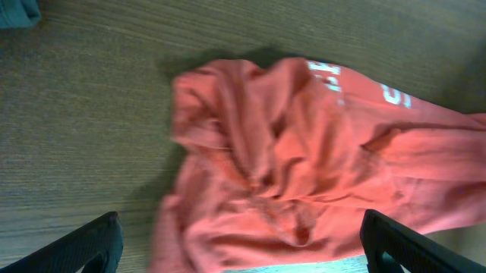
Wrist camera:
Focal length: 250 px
[request] gripper has to go left to reach the lettered red cloth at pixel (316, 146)?
A. No
B. Yes
[reply] A
[request] How far in front of the tool tip does the lettered red cloth sit along the gripper's axis, ignoring sideways offset?
A. 0.078 meters
B. 0.145 meters
[reply] B
